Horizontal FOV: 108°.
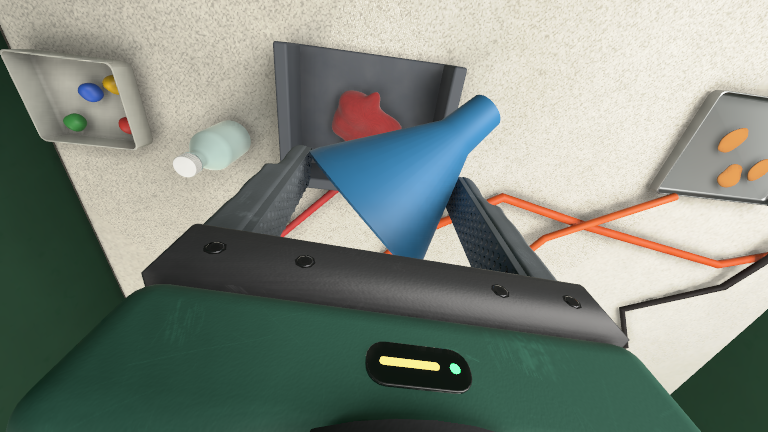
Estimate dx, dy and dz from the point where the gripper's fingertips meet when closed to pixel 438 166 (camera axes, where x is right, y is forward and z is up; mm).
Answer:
(31, -28, 3)

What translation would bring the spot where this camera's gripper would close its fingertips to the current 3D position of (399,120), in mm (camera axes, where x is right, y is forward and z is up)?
(29, 339, 152)

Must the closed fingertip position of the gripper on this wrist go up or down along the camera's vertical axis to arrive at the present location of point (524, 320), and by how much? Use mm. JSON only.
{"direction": "down", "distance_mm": 48}

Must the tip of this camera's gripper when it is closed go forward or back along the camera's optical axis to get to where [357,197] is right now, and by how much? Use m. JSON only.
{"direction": "back", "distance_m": 0.052}

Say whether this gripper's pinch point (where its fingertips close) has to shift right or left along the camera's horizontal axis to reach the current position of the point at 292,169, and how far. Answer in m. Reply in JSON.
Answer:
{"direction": "left", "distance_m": 0.044}

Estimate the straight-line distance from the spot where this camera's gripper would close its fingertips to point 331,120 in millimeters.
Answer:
381

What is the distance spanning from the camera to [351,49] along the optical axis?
1.548 ft

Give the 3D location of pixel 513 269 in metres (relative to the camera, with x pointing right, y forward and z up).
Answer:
(0.048, 0.106, -0.020)

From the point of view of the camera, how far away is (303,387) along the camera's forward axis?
43mm

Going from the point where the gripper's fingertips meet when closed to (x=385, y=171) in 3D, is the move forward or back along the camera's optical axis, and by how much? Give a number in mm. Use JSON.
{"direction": "back", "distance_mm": 42}

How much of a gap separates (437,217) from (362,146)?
5.8 cm

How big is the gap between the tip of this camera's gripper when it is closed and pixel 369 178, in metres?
0.047

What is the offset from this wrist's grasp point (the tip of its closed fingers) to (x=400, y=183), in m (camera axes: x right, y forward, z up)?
(0.009, -0.042, -0.007)

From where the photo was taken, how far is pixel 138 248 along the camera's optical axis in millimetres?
666

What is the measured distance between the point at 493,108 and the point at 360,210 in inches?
4.24

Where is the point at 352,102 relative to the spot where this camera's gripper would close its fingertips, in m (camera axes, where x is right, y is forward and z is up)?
(-0.053, 0.296, 0.168)

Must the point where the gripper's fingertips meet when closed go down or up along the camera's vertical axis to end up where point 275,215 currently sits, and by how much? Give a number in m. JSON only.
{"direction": "down", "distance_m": 0.024}

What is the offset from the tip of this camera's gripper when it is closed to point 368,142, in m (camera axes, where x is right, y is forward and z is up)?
(-0.008, -0.029, 0.017)

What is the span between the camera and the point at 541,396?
50mm

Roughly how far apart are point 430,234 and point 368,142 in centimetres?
6.2
